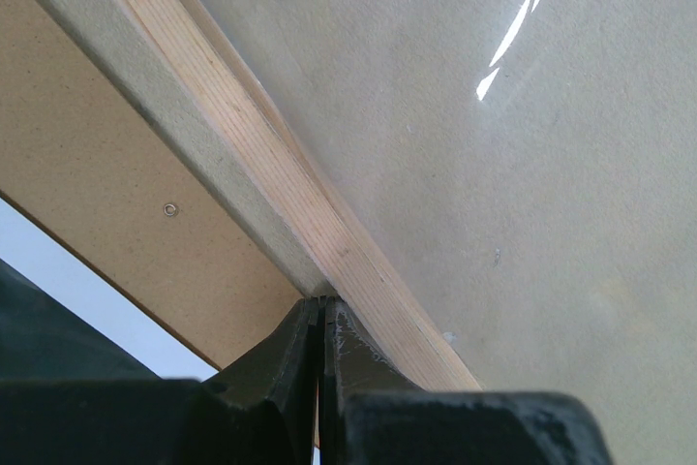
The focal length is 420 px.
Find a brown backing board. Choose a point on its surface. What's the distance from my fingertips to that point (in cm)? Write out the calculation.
Where the fingertips would meet: at (322, 307), depth ~ 14.8 cm
Brown backing board: at (31, 118), depth ~ 13.1 cm
Forward = object depth - fingertip depth = 13.1 - 14.8 = -1.7 cm
Right of the fingertips ~ -9.2 cm
Down from the fingertips ~ -6.2 cm
Straight-line distance = sqrt(forward**2 + right**2 + down**2) = sqrt((-1.7)**2 + (-9.2)**2 + (-6.2)**2) = 11.2 cm
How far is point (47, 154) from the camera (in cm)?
13.3
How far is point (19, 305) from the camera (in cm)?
14.1
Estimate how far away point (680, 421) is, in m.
0.18
